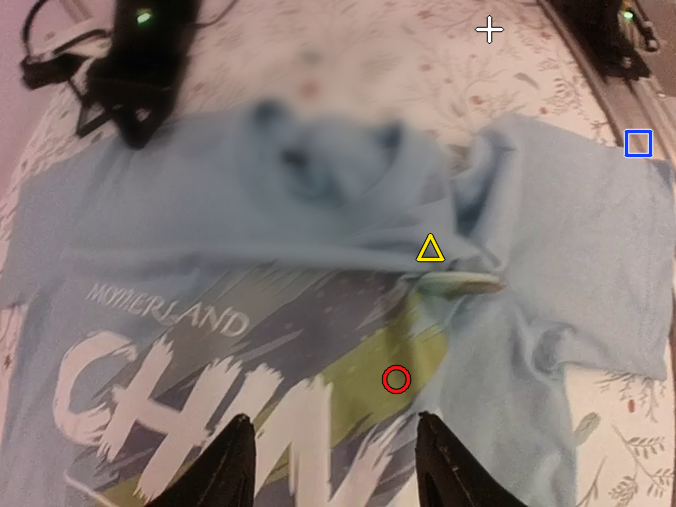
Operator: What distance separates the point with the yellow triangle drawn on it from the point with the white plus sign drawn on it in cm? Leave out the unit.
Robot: 26.6
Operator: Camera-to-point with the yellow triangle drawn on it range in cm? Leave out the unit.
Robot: 18.9
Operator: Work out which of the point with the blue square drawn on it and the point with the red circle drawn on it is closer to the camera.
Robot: point with the red circle drawn on it
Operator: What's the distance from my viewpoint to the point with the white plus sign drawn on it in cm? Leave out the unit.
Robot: 29.4
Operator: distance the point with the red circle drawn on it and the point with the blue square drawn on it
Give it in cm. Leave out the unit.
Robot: 27.0
